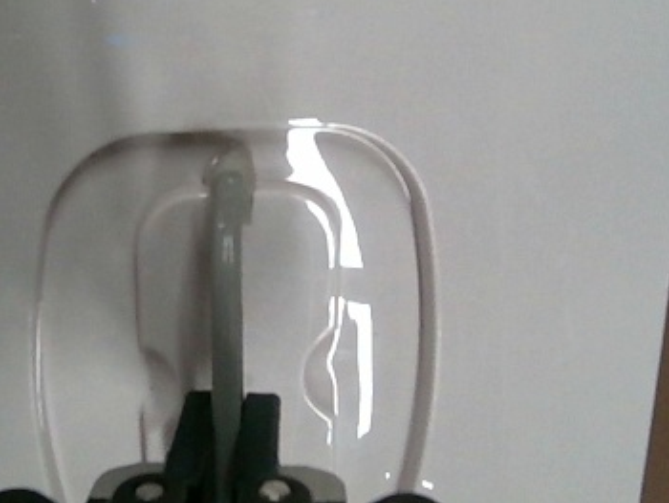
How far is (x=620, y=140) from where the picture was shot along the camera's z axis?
0.223 meters

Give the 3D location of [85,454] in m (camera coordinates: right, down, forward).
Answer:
(-0.070, 0.057, 0.208)

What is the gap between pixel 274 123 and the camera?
0.200m

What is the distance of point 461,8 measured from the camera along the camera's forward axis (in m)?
0.202

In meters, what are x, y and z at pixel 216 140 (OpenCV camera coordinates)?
(-0.032, -0.030, 0.196)

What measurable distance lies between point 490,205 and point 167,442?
11.5cm

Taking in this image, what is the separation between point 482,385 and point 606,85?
97 millimetres

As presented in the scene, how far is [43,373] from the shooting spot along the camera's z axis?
0.662 feet

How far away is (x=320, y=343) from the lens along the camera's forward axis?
216 mm

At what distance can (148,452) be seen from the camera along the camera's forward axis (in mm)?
209

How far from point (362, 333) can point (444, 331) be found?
2.6cm

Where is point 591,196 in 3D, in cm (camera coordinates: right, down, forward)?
(7.6, -1.7, 22.6)

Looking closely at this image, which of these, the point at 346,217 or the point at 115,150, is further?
the point at 346,217

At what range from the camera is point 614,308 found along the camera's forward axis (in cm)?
23.9

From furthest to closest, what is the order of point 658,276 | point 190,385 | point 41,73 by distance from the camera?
point 658,276 > point 190,385 > point 41,73

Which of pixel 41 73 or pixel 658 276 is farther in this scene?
pixel 658 276

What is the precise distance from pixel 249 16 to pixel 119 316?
0.088 m

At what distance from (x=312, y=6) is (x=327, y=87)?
22mm

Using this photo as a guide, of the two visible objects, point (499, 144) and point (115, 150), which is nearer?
point (115, 150)

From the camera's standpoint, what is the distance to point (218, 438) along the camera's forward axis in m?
0.150

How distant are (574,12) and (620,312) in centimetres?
9.4

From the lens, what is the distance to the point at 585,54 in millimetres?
212

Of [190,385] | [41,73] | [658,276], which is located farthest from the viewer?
[658,276]
